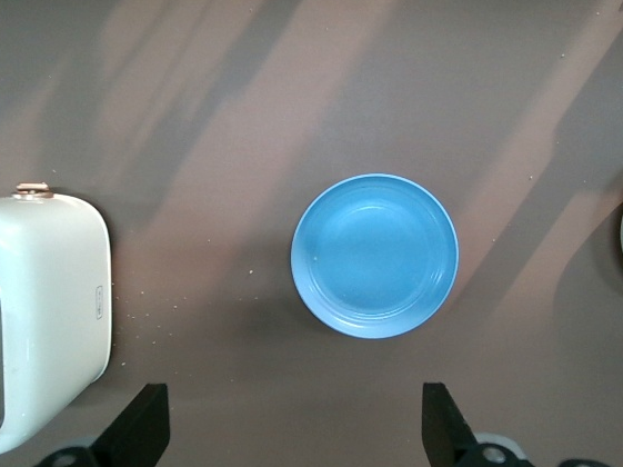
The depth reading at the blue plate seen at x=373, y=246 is 528mm.
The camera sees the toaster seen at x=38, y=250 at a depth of 374mm.
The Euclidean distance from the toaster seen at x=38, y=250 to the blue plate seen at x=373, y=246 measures 347mm.
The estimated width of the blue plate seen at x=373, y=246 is 199mm.
